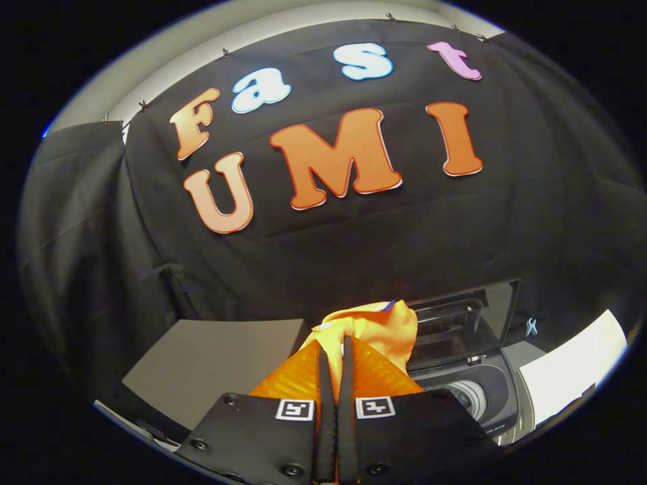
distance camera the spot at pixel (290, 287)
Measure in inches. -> about 35.2 in
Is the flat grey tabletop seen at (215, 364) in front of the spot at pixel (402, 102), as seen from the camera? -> yes
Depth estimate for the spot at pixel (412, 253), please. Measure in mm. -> about 760 mm
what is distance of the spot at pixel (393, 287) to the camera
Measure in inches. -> about 32.2 in
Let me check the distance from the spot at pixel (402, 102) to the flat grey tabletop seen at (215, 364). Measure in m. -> about 0.950 m
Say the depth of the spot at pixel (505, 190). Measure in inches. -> about 23.9 in
